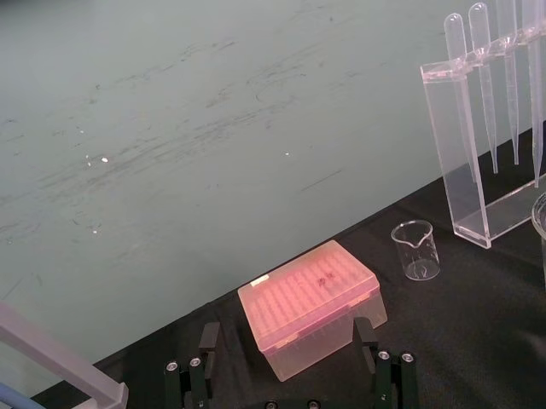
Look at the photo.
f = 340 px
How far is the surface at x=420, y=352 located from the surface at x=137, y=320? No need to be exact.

~587 mm

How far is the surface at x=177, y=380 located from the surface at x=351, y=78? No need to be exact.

~648 mm

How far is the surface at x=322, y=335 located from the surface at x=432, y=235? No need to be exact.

~148 mm

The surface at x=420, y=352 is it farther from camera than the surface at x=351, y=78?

nope

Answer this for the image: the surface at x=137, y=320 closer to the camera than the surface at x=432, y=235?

nope

